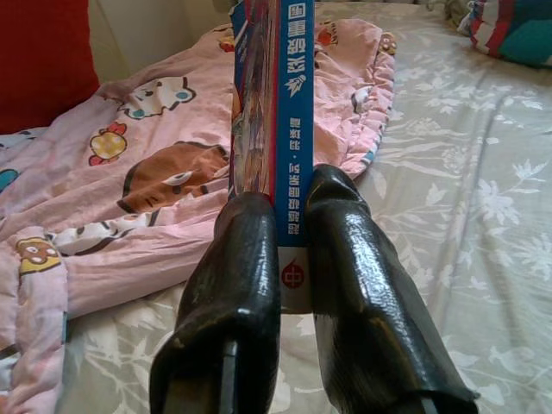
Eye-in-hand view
### Depth reading at the surface at <362, 29>?
Options: 0.401 metres | 1.821 metres | 0.855 metres
0.855 metres

### Which of the surface at <184, 155> or the surface at <124, 107> is the shorter distance from the camera?
Options: the surface at <184, 155> | the surface at <124, 107>
the surface at <184, 155>

### nearer the camera? the surface at <176, 214> or the surface at <356, 146>
Options: the surface at <176, 214> | the surface at <356, 146>
the surface at <176, 214>

### Next: the surface at <514, 326> or the surface at <483, 183>, which is closer to the camera?
Options: the surface at <483, 183> | the surface at <514, 326>
the surface at <514, 326>

